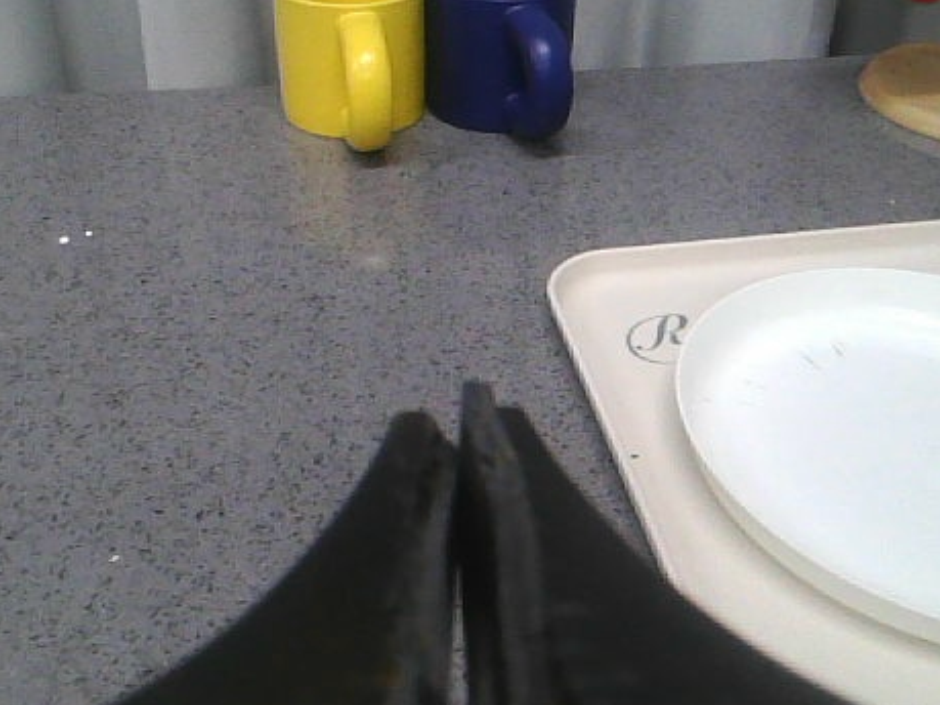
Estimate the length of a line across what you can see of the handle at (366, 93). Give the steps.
Actual size ≈ 7.3 cm
Edges: (362, 12), (370, 149)
Size in the image = √((370 - 362)² + (149 - 12)²) = 137 px
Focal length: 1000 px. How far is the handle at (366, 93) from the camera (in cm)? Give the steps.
Depth = focal length × actual size / size in the image = 1000 × 7.3 / 137 = 53.3 cm
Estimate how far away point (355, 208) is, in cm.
51.6
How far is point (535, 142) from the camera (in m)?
0.581
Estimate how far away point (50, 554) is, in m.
0.323
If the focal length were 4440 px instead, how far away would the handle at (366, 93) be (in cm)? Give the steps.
Depth = focal length × actual size / size in the image = 4440 × 7.3 / 137 = 236.6 cm
